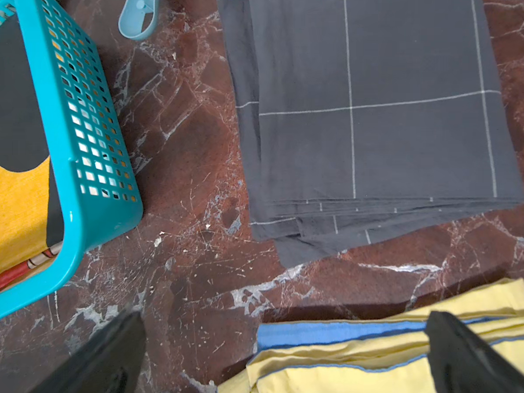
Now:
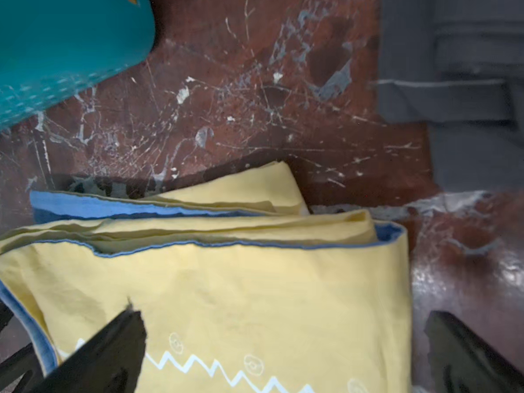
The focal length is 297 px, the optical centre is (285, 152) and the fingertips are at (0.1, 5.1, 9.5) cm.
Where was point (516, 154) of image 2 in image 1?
[305, 247]
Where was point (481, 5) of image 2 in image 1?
[274, 195]
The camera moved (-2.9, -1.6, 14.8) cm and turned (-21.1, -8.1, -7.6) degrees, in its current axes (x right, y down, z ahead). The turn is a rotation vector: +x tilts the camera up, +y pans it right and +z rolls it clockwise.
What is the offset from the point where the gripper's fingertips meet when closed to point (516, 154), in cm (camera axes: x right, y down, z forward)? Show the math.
Same point in image 1: (305, 247)
Lens distortion: small
With the camera's turn undone = (305, 247) rotated by (21.1, 8.1, 7.6) degrees = (341, 140)
Parallax in x = 341 - 516 = -175 px
Pixels from centre = 341 - 285 = 56 px
Depth = (focal length × move right - pixels from centre × move ahead) / parallax = (297 × (-2.9) - 56 × 14.8) / (-175) = (-861.3 - 828.8) / (-175) = -1690.1 / (-175) = 9.7 cm
Right of the camera = (x - centre x) × depth / focal length = (516 - 285) × 9.7 / 297 = 7.5 cm
Down from the camera = (y - centre y) × depth / focal length = (154 - 152) × 9.7 / 297 = 0.1 cm
From the fingertips = (right, down, depth) - fingertips = (7.5, 0.1, 9.7) - (0.1, 5.1, 9.5) = (7.4, -5.0, 0.2) cm
Between the fingers? no
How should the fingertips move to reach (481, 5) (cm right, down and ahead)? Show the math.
Same point in image 1: (274, 195)
Lens distortion: small
With the camera's turn undone = (274, 195) rotated by (21.1, 8.1, 7.6) degrees = (318, 85)
Parallax in x = 318 - 481 = -163 px
Pixels from centre = 318 - 285 = 33 px
Depth = (focal length × move right - pixels from centre × move ahead) / parallax = (297 × (-2.9) - 33 × 14.8) / (-163) = (-861.3 - 488.4) / (-163) = -1349.7 / (-163) = 8.3 cm
Right of the camera ≈ 5.5 cm
Down from the camera ≈ -3.8 cm
From the fingertips = (right, down, depth) - fingertips = (5.5, -3.8, 8.3) - (0.1, 5.1, 9.5) = (5.4, -8.9, -1.2) cm
Between the fingers? no
